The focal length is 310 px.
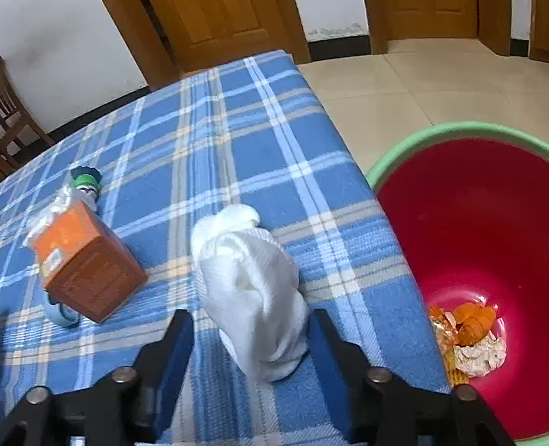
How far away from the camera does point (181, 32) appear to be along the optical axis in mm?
1681

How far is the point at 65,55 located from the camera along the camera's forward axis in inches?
55.43

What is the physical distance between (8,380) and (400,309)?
0.881ft

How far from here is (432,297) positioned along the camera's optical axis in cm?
36.4

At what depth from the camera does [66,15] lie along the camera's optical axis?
119.7cm

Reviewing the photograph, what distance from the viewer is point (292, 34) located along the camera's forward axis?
144.9cm

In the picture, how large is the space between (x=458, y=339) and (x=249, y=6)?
1.896 m

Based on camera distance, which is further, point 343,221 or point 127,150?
point 127,150

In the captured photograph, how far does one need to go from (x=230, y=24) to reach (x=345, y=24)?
711 mm

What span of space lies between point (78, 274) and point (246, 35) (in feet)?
6.374

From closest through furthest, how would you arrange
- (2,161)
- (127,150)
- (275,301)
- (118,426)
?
(118,426) < (275,301) < (127,150) < (2,161)

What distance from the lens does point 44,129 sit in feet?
5.982

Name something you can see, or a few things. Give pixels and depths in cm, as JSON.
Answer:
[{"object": "white cloth wad", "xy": [252, 287], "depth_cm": 9.3}]

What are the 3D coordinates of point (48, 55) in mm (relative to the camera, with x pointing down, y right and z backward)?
(-1137, -1431, -1371)

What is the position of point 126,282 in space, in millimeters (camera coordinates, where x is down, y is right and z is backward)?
(34, -85, -159)

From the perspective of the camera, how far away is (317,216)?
0.169 m

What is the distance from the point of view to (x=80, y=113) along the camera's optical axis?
178.7 centimetres

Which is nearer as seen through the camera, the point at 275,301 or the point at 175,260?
the point at 275,301
